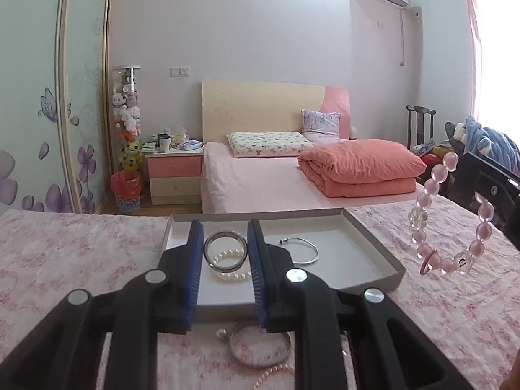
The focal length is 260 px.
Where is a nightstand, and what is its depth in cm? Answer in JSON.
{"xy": [174, 172], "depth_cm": 204.7}
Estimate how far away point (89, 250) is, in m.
0.360
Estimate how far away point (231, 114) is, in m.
2.268
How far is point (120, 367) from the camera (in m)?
0.040
